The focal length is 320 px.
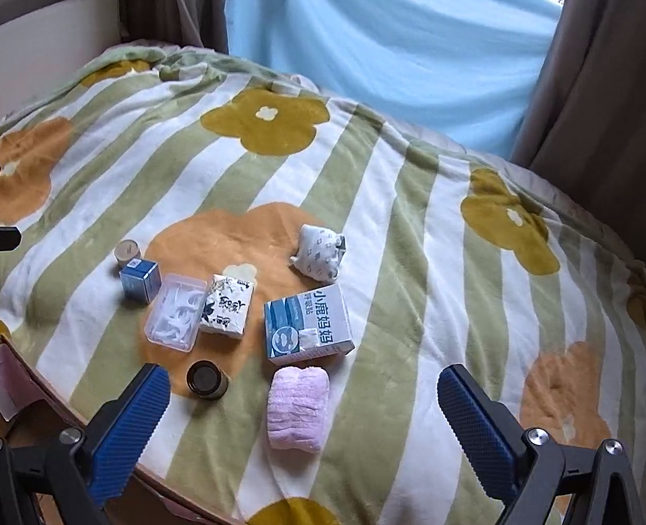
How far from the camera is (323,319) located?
304 millimetres

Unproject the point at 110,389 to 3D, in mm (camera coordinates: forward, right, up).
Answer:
(244, -207, -124)

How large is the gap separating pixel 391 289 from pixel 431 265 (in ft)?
0.228

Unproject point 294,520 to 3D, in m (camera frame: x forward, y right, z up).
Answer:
(0.207, -0.020, -0.221)

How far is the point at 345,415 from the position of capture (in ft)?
0.921

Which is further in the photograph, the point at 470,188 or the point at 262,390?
the point at 470,188

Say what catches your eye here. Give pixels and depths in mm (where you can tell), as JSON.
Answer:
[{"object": "dark jar", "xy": [207, 380], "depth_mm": 269}, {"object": "pink towel roll", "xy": [298, 407], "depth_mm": 246}, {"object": "blue cube box", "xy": [139, 279]}, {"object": "clear plastic case", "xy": [175, 314]}, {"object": "tan round tin", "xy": [128, 251], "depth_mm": 317}, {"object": "light blue sheet", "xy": [380, 27]}]

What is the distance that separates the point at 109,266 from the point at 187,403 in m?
0.182

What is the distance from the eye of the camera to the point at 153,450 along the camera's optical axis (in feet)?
0.726

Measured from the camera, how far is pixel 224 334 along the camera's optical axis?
303 millimetres

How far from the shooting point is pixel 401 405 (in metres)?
0.295

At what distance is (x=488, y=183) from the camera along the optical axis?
1.689 feet

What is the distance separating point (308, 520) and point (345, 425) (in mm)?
100

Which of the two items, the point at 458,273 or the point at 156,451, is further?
the point at 458,273

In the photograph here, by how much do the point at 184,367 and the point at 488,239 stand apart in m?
0.447

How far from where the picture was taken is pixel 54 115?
0.405 metres

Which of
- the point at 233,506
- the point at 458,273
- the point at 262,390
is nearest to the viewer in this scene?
the point at 233,506

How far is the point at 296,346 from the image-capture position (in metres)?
0.291
